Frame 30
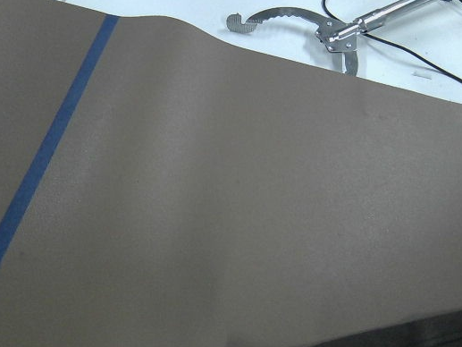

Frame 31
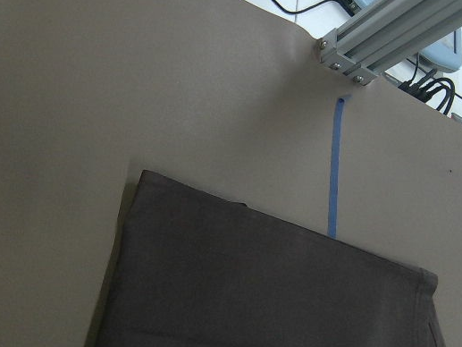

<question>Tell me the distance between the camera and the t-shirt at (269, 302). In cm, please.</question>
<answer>33.0 cm</answer>
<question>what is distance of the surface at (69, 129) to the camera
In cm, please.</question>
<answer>28.7 cm</answer>
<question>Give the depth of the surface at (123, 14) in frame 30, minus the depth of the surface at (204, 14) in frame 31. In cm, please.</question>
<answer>9.5 cm</answer>
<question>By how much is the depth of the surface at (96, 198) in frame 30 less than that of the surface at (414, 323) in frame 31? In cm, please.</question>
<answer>15.7 cm</answer>
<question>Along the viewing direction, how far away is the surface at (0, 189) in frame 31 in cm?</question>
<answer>25.5 cm</answer>
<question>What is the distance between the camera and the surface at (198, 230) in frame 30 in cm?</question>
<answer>24.8 cm</answer>
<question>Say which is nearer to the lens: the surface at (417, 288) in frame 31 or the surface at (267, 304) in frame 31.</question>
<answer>The surface at (267, 304) in frame 31</answer>
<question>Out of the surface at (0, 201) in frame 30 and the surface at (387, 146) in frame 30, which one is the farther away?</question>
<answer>The surface at (387, 146) in frame 30</answer>
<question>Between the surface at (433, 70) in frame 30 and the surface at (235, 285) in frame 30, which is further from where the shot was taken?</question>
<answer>The surface at (433, 70) in frame 30</answer>
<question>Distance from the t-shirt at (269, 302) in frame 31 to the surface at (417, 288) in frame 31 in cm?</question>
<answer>18.0 cm</answer>
